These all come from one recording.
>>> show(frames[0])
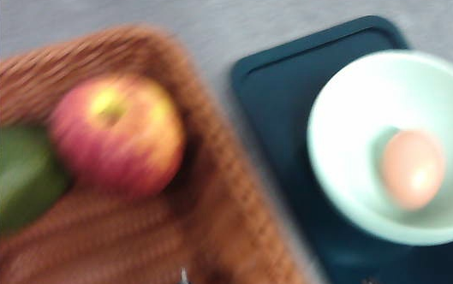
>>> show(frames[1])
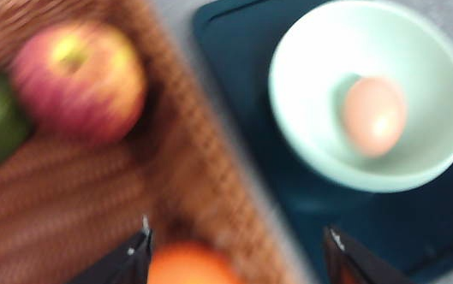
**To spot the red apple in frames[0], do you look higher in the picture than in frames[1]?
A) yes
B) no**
B)

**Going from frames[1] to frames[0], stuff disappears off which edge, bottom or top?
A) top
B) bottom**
B)

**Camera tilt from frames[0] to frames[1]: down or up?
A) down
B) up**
A)

